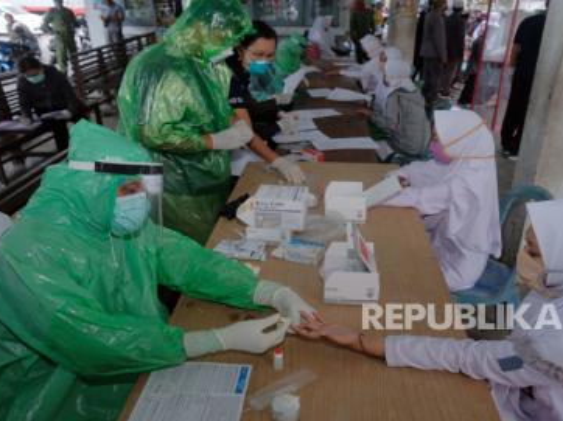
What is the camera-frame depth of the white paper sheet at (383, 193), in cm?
197.2
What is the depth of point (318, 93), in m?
4.55
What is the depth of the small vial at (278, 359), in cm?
110.4
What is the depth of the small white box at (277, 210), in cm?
161.8
